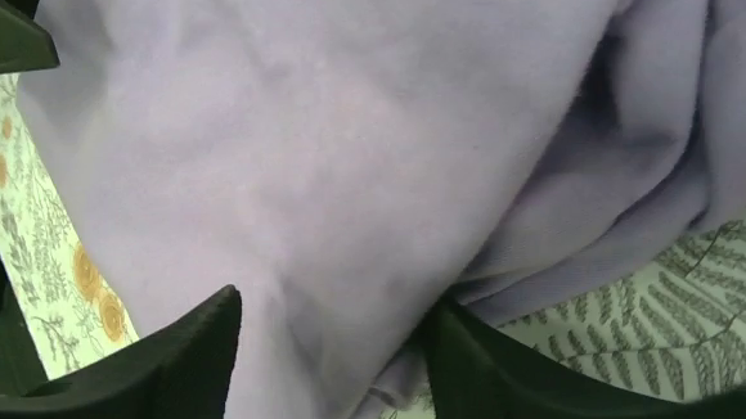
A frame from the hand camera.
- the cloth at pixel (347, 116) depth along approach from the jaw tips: 0.034 meters
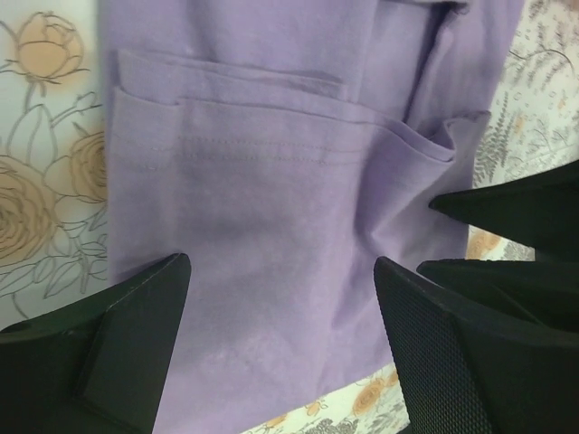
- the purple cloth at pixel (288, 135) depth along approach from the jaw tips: 0.045 meters
